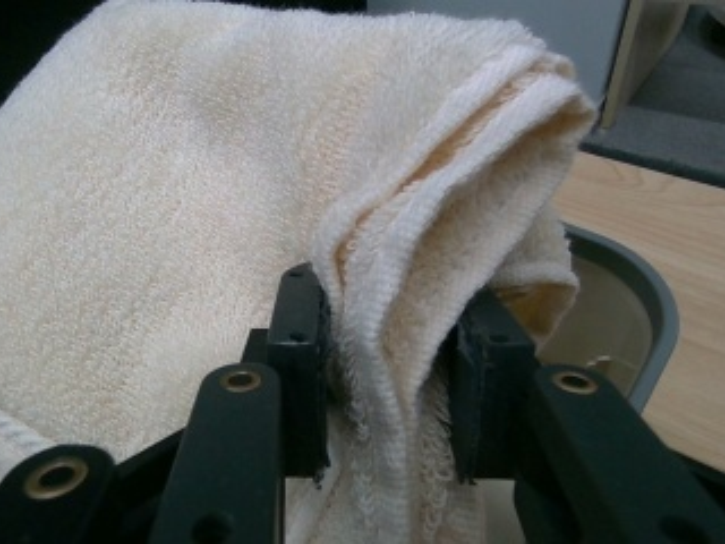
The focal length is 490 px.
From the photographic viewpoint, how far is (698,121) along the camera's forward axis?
126.2 centimetres

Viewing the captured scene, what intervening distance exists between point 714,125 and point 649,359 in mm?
1383

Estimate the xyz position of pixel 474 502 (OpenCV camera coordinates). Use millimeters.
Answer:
(19, 40, 87)

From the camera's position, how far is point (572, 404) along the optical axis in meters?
0.066

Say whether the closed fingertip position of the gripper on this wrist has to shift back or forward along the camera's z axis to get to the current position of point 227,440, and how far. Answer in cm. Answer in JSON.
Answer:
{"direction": "back", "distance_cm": 5.6}

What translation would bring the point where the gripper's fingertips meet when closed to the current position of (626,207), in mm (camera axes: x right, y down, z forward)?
(167, -48, 214)

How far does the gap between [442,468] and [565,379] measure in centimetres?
2.7

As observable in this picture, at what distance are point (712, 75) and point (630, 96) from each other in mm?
234

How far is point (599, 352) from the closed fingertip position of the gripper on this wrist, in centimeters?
14.5

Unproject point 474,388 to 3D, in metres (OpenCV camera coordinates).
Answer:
(0.017, 0.018, 0.077)

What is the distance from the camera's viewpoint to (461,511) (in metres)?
0.086

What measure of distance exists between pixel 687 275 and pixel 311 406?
28.4 cm

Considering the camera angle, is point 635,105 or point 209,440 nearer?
point 209,440

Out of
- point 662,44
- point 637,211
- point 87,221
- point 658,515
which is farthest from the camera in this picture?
point 662,44

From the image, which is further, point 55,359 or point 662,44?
point 662,44

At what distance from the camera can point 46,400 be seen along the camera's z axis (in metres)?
0.092

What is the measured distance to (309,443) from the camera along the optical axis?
0.076 m

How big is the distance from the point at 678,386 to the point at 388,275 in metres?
0.230

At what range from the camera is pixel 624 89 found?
1.266 m

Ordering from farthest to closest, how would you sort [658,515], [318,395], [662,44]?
[662,44], [318,395], [658,515]

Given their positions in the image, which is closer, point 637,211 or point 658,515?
point 658,515

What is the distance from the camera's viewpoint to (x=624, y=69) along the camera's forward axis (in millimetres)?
1186

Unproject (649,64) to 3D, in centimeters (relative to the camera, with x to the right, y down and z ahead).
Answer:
(78.4, -57.0, 138.9)

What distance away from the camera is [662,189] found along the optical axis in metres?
0.333

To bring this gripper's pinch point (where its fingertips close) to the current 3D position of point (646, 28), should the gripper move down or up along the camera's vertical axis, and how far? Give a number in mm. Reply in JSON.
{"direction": "up", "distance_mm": 581}

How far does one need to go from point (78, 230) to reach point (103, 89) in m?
0.039

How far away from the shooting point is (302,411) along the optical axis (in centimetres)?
7.5
